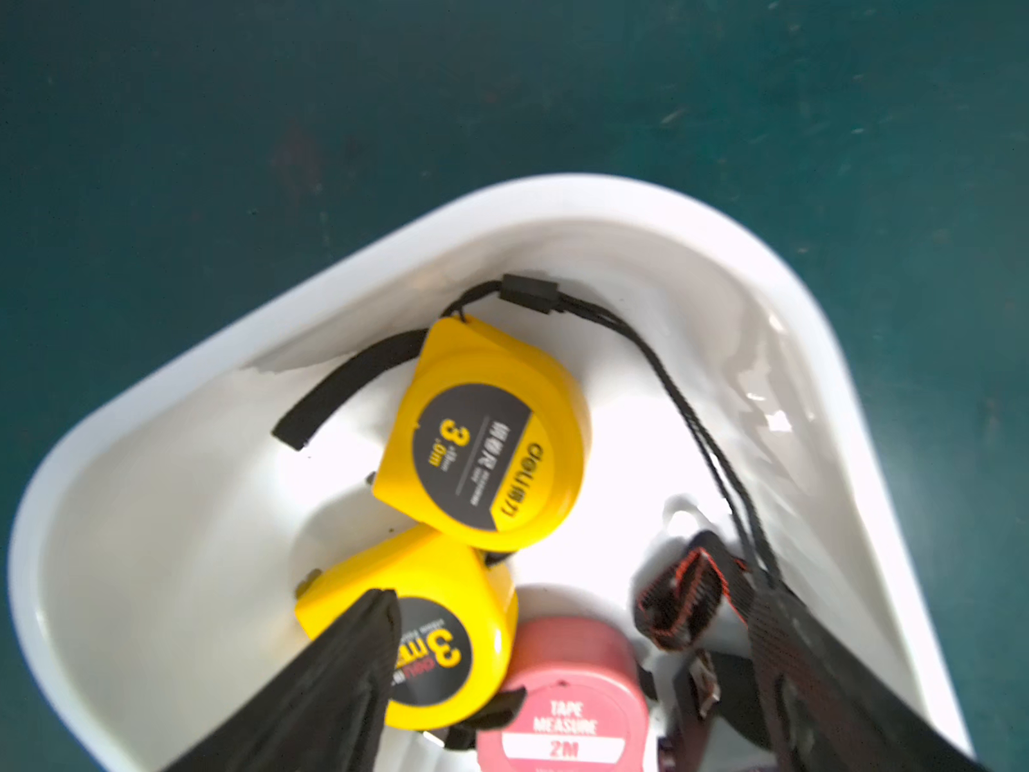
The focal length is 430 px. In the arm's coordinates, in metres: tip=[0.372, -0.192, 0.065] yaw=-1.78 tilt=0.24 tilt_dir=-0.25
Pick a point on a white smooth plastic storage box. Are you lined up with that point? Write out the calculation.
White smooth plastic storage box: pixel (173, 526)
Going straight down, the gripper lands at: (576, 498)
Gap right in the picture ≈ -0.100 m
Gap up in the picture ≈ 0.014 m (measured in the arm's xy plane; from this camera angle, the point appears below the landing spot)
Picture right, in the arm's axes = (cos(yaw), sin(yaw)) = (cos(-1.78), sin(-1.78)) = (-0.208, -0.978)
Picture up, in the arm's axes = (-sin(yaw), cos(yaw)) = (0.978, -0.208)
Move = gap right * picture right + gap up * picture up = -0.100 * (-0.208, -0.978) + 0.014 * (0.978, -0.208) = (0.034, 0.095) m
Goal = tip + move = (0.372, -0.192) + (0.034, 0.095) = (0.406, -0.097) m
Length of the move = sqrt(0.034^2 + 0.095^2) = 0.101 m
Lined up (within 0.02 m)? 0.101 >= 0.02, so no
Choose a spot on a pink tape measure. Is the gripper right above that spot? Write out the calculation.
Pink tape measure: pixel (581, 725)
Going straight down, the gripper lands at: (576, 498)
Gap right in the picture ≈ 0.001 m
Gap up in the picture ≈ -0.067 m
Picture right, in the arm's axes = (cos(yaw), sin(yaw)) = (cos(-1.78), sin(-1.78)) = (-0.208, -0.978)
Picture up, in the arm's axes = (-sin(yaw), cos(yaw)) = (0.978, -0.208)
Move = gap right * picture right + gap up * picture up = 0.001 * (-0.208, -0.978) + (-0.067) * (0.978, -0.208) = (-0.066, 0.013) m
Goal = tip + move = (0.372, -0.192) + (-0.066, 0.013) = (0.306, -0.179) m
Length of the move = sqrt((-0.066)^2 + 0.013^2) = 0.067 m
Lined up (within 0.02 m)? 0.067 >= 0.02, so no
